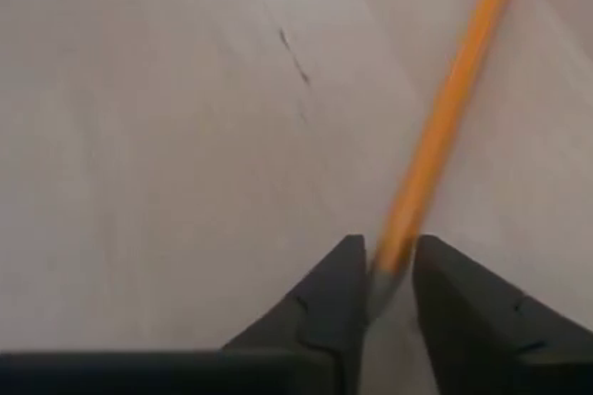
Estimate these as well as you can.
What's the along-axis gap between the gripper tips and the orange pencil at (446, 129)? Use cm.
2.7
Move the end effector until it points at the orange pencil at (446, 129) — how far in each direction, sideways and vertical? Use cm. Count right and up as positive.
[1.5, 2.7]
